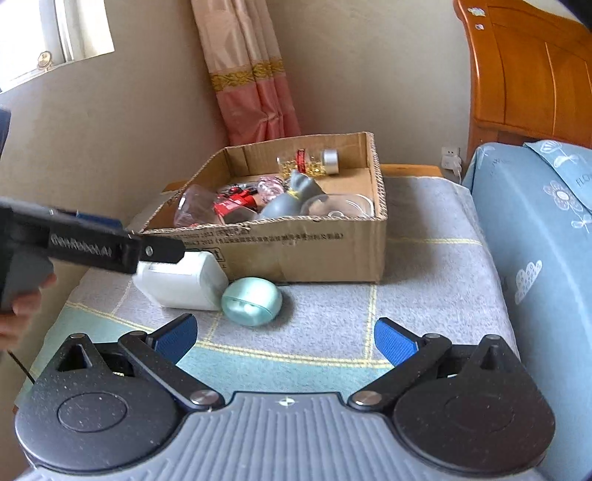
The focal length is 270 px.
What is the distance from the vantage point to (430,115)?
2.969 feet

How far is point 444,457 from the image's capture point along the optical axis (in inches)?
1.24

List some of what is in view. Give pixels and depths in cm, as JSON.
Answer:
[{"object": "teal case", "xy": [252, 302], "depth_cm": 24.8}, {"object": "bottle", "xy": [181, 281], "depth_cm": 23.6}]

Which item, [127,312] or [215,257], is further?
[127,312]

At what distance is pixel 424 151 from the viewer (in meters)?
1.013

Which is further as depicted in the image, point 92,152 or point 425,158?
point 425,158

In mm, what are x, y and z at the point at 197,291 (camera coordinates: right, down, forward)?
(-79, 34, 238)

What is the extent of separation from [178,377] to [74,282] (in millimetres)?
504

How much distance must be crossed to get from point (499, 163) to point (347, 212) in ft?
2.361

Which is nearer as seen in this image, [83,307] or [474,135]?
[83,307]

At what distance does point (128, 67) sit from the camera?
17.86 inches

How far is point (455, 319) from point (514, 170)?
69.3 cm

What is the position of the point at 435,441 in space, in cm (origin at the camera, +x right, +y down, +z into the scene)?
(2.7, 3.4, 3.6)

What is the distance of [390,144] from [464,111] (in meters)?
0.369

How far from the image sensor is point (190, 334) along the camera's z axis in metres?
0.127

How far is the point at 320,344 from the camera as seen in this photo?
0.226m

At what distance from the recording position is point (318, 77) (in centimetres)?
92.9

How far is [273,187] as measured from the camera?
367 millimetres
